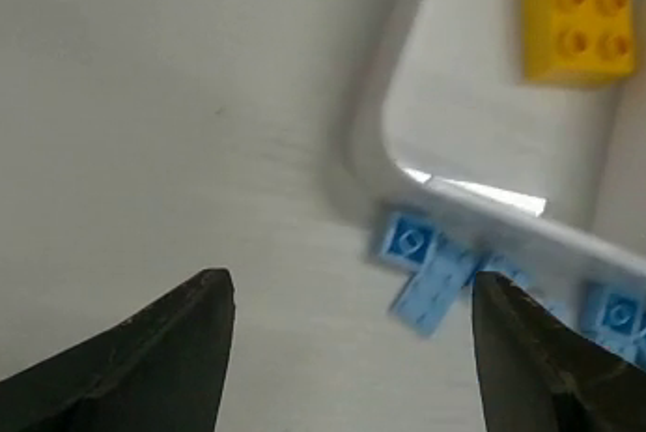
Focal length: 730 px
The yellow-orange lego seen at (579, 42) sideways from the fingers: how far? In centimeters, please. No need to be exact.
From here, 7 centimeters right.

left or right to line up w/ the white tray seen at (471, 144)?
Right!

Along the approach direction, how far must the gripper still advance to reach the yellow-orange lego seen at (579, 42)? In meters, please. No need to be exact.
About 0.12 meters, forward only.

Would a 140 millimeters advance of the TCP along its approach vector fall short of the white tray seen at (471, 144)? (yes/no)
No

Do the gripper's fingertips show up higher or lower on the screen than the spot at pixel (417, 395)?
The gripper's fingertips are higher in the image.

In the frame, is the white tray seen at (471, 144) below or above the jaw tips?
In the frame, the white tray seen at (471, 144) is above the jaw tips.

